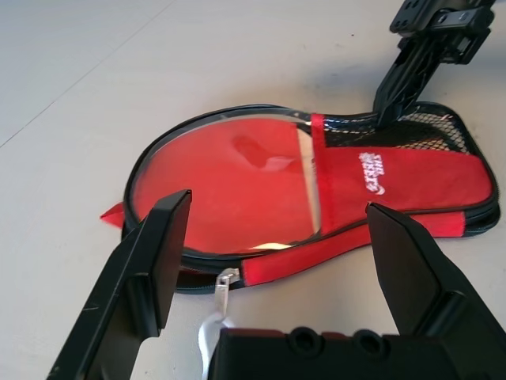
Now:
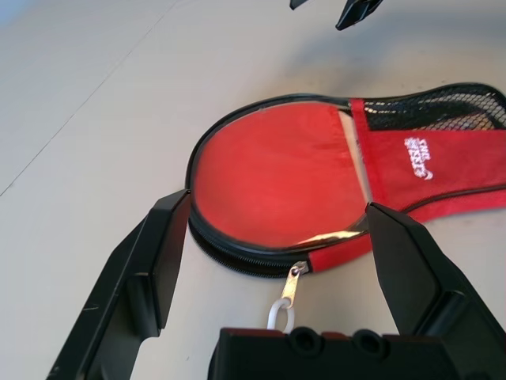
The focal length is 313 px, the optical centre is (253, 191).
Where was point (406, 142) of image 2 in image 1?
[361, 156]
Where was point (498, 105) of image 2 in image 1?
[454, 128]
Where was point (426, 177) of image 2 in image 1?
[378, 192]
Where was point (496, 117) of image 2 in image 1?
[450, 140]
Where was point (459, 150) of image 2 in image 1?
[413, 168]
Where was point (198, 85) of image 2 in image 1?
[165, 90]
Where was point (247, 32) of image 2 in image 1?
[222, 44]
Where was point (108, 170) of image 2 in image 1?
[58, 168]
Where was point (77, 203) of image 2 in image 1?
[18, 199]
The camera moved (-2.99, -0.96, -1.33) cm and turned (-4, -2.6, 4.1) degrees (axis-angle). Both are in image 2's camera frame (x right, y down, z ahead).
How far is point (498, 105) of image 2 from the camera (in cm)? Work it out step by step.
Match in image 1: (454, 128)
Lens distortion: small
Without the rotation = (454, 128) rotated by (4, 2.6, -4.1) degrees = (473, 87)
Shift in x = 473 - 498 = -25 px
Pixels from centre = 473 - 253 = 220 px
Depth = (focal length · move right - pixels from centre · move ahead) / shift = (313 · (-2.99) - 220 · (-1.33)) / (-25) = (-935.87 - (-292.6)) / (-25) = -643.27 / (-25) = 25.7 cm
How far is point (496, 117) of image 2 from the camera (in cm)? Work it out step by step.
Match in image 1: (450, 140)
Lens distortion: small
Without the rotation = (450, 140) rotated by (4, 2.6, -4.1) degrees = (469, 100)
Shift in x = 469 - 496 = -27 px
Pixels from centre = 469 - 253 = 216 px
Depth = (focal length · move right - pixels from centre · move ahead) / shift = (313 · (-2.99) - 216 · (-1.33)) / (-27) = (-935.87 - (-287.28)) / (-27) = -648.59 / (-27) = 24.0 cm
